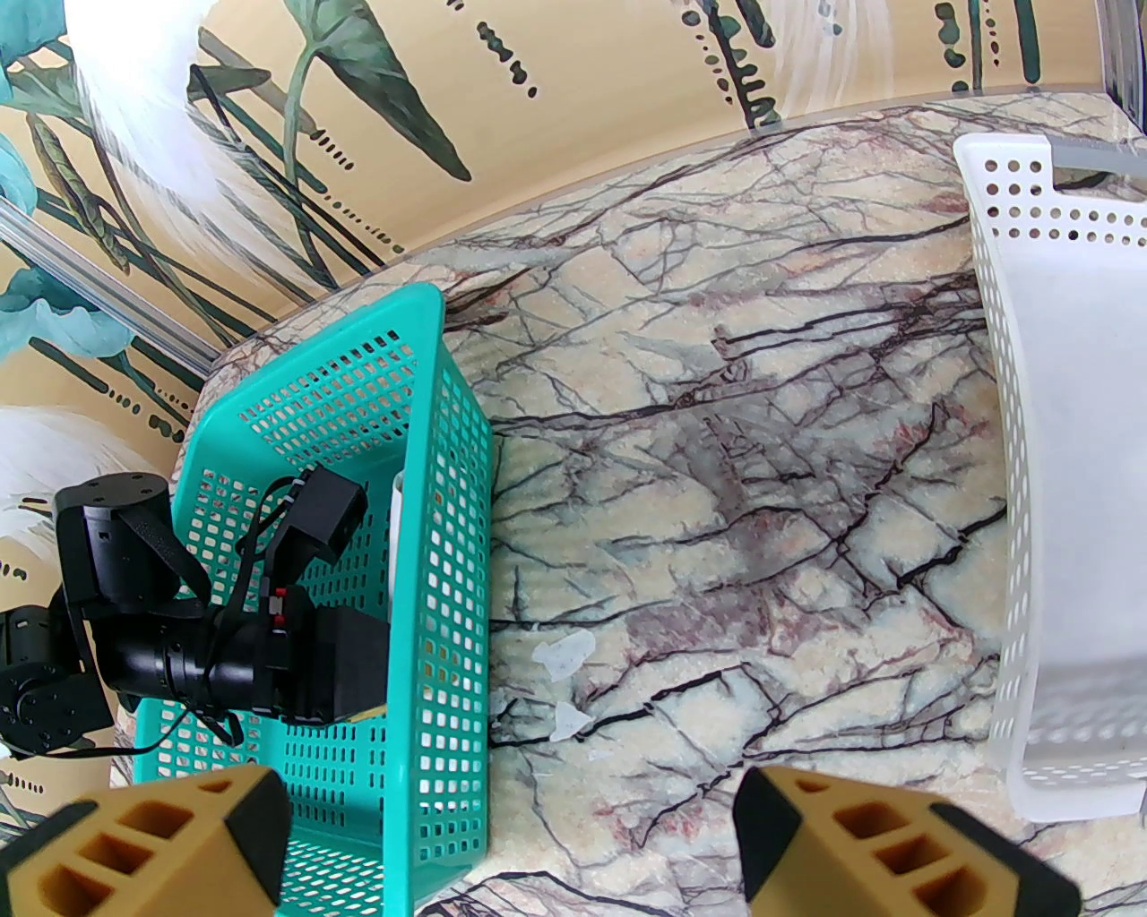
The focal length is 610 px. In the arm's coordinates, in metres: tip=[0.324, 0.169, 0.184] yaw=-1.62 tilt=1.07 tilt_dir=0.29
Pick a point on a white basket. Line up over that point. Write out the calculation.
White basket: pixel (1011, 449)
Where the gripper would land: (746, 743)
Error right in the picture: about 0.145 m
Error up in the picture: about 0.091 m
Picture right, in the arm's axes = (cos(yaw), sin(yaw)) = (cos(-1.62), sin(-1.62)) = (-0.049, -0.999)
Picture up, in the arm's axes = (-sin(yaw), cos(yaw)) = (0.999, -0.049)
Move = error right * picture right + error up * picture up = 0.145 * (-0.049, -0.999) + 0.091 * (0.999, -0.049) = (0.084, -0.149) m
New position = tip + move = (0.324, 0.169) + (0.084, -0.149) = (0.408, 0.020) m
Distance to move = sqrt(0.084^2 + (-0.149)^2) = 0.171 m
Lined up before the move (within 0.02 m)? 0.171 >= 0.02, so no
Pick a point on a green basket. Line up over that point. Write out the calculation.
Green basket: pixel (449, 536)
Where the gripper would land: (746, 743)
Error right in the picture: about -0.123 m
Error up in the picture: about 0.110 m
Picture right, in the arm's axes = (cos(yaw), sin(yaw)) = (cos(-1.62), sin(-1.62)) = (-0.049, -0.999)
Picture up, in the arm's axes = (-sin(yaw), cos(yaw)) = (0.999, -0.049)
Move = error right * picture right + error up * picture up = -0.123 * (-0.049, -0.999) + 0.110 * (0.999, -0.049) = (0.116, 0.117) m
New position = tip + move = (0.324, 0.169) + (0.116, 0.117) = (0.440, 0.286) m
Distance to move = sqrt(0.116^2 + 0.117^2) = 0.165 m
Lined up before the move (within 0.02 m)? 0.165 >= 0.02, so no
